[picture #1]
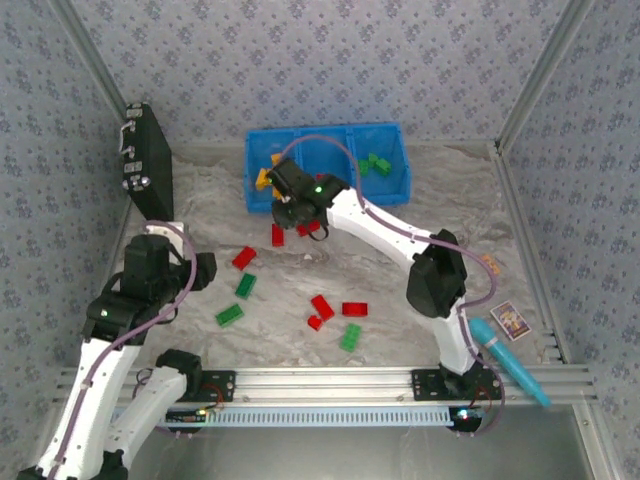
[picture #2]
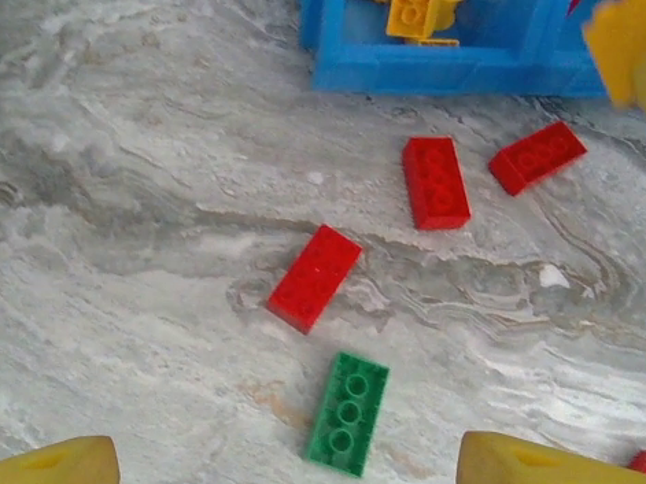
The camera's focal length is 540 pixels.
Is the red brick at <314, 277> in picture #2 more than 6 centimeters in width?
nope
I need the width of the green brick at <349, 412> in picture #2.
3.2 centimeters
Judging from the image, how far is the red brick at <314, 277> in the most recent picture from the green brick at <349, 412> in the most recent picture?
8.2 centimeters
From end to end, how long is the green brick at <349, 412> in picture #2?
6.4 centimeters
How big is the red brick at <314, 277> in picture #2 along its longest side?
6.6 centimeters
